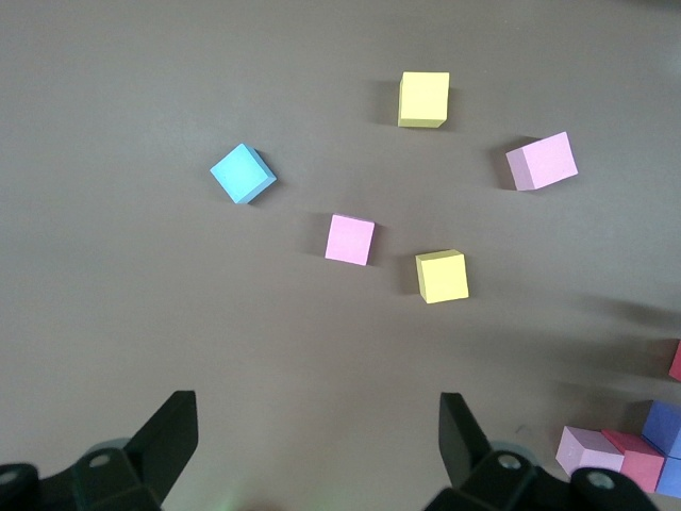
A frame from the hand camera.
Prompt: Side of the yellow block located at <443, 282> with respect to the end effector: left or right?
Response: Right

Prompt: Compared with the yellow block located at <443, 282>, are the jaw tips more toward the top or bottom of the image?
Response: Bottom

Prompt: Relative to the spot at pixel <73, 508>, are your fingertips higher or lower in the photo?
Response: Higher

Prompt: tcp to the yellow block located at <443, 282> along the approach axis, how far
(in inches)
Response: About 16.6 inches

